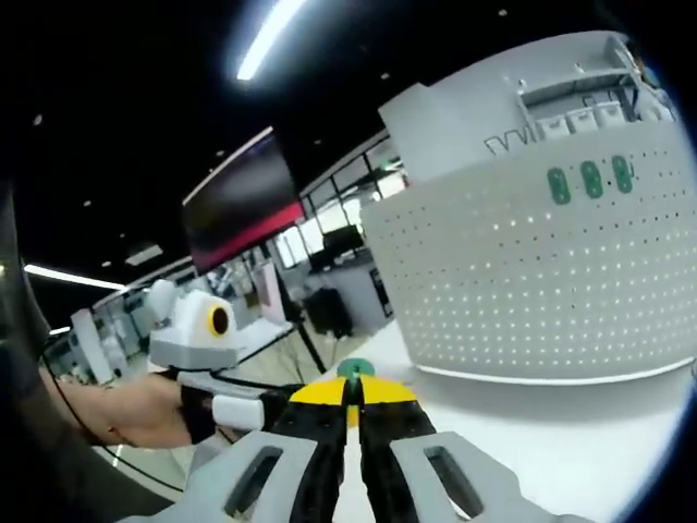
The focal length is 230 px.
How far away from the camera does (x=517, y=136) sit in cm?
172.6

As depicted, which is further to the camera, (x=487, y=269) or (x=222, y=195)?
(x=222, y=195)

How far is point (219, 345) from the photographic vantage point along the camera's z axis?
15.8cm

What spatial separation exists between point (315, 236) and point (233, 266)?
2.064m

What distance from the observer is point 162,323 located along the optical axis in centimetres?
13.3

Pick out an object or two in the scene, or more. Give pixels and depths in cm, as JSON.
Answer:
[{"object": "mounting plate", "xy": [524, 284], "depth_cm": 25.7}, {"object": "hook assembly", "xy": [352, 371], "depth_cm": 12.5}]

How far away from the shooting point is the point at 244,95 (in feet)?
5.364

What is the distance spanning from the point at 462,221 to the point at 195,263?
3.257 ft

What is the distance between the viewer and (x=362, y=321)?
9.160ft

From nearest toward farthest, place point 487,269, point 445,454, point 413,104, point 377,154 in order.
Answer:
1. point 445,454
2. point 487,269
3. point 413,104
4. point 377,154

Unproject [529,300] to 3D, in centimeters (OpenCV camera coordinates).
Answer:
(25.2, 4.4, 25.6)

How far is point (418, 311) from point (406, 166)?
8.957 ft

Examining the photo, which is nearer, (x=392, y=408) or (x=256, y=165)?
(x=392, y=408)

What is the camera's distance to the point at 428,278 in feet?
1.242

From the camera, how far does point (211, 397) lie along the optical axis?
114 millimetres

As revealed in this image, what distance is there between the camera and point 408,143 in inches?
100.66

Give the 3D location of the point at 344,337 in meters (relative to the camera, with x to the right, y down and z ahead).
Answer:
(-0.099, 0.819, 2.700)

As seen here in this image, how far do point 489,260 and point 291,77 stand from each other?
8.260 feet
